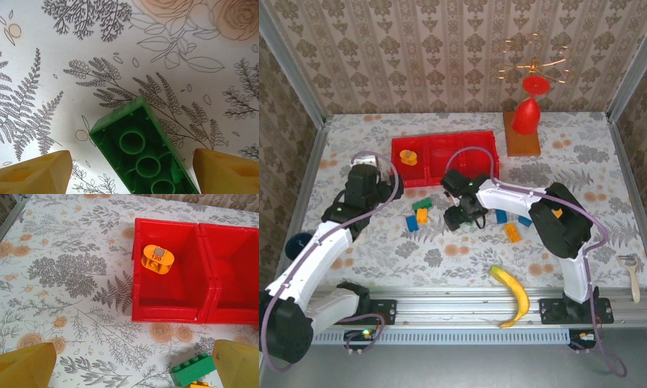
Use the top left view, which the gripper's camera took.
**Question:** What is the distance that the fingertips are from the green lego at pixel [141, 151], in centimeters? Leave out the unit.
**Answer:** 1.4

